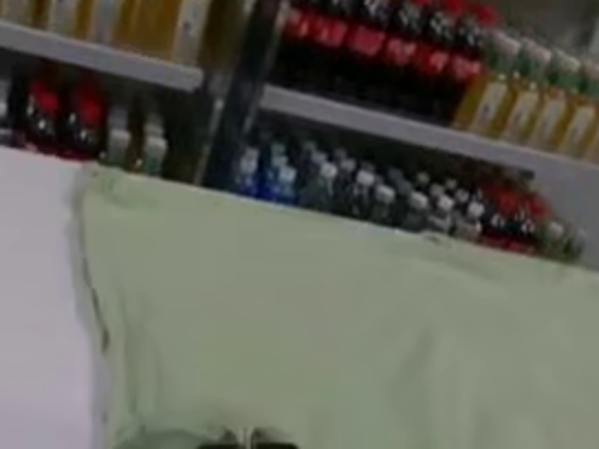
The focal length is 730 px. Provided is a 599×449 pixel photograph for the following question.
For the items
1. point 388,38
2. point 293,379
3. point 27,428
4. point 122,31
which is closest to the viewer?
point 27,428

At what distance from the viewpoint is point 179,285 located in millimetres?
474

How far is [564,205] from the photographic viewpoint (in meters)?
1.828

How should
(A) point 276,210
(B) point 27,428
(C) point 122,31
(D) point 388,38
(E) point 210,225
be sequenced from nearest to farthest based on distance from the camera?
(B) point 27,428 → (E) point 210,225 → (A) point 276,210 → (C) point 122,31 → (D) point 388,38

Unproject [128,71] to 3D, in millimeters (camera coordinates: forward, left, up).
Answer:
(1253, 298, 264)

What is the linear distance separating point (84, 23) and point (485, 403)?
0.998 metres

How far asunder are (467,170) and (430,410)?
1.380 meters

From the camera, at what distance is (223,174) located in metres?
1.297

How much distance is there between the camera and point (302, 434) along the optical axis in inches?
15.18

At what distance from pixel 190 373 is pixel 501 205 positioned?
4.394ft

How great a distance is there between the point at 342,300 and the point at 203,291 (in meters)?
0.113

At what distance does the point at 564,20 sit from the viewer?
1885mm

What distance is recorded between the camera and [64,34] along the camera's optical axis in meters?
1.214

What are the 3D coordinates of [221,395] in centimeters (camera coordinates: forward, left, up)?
(38.9, 4.3, -9.3)

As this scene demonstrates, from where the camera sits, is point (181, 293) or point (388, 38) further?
point (388, 38)

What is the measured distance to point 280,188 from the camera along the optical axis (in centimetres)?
144.5

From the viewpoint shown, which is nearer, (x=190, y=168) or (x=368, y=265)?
(x=368, y=265)

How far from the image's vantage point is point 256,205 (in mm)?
624

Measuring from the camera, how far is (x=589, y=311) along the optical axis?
0.692 m

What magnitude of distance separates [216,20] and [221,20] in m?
0.019

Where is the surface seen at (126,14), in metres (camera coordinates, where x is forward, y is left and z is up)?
(1.245, 0.299, 0.359)

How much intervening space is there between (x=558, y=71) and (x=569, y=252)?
0.416m

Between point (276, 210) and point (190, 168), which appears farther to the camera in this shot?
point (190, 168)
